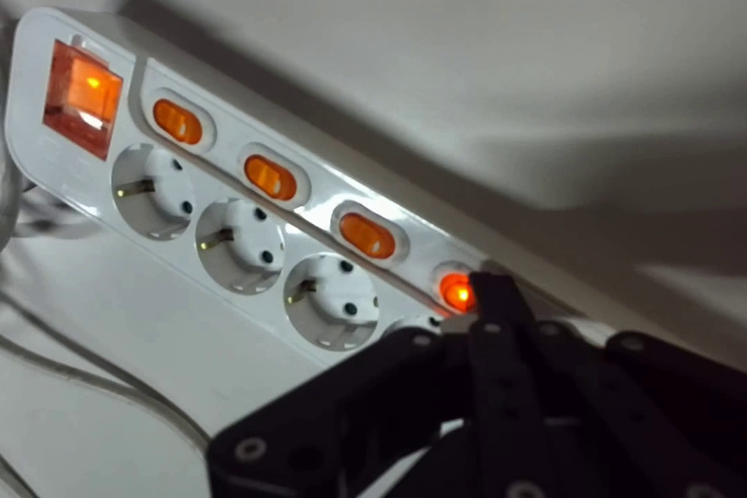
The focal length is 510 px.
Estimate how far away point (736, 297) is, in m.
0.184
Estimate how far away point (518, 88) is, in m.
0.183
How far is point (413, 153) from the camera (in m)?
0.202
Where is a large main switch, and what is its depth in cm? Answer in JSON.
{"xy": [84, 99], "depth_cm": 18.9}
